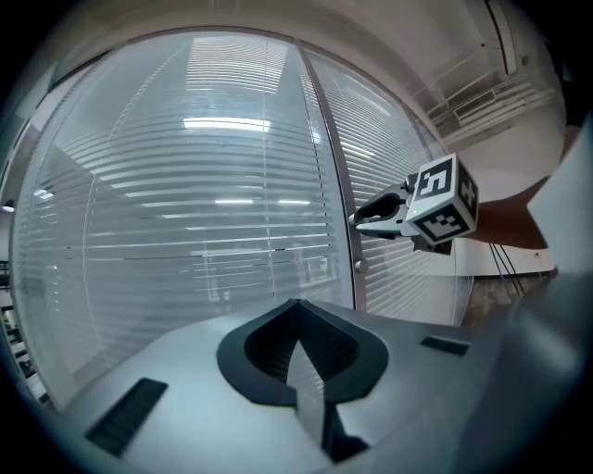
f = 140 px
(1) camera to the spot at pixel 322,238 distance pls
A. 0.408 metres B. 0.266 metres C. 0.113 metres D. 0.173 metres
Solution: B
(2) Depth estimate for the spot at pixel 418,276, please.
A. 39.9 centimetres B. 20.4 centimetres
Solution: A
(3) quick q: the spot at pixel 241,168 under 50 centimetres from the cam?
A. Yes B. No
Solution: A
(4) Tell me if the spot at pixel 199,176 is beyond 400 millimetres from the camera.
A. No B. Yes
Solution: A
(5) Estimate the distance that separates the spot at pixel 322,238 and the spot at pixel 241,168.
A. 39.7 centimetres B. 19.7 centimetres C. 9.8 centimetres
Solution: B
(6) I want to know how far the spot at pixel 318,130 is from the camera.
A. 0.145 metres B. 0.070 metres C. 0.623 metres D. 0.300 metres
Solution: D
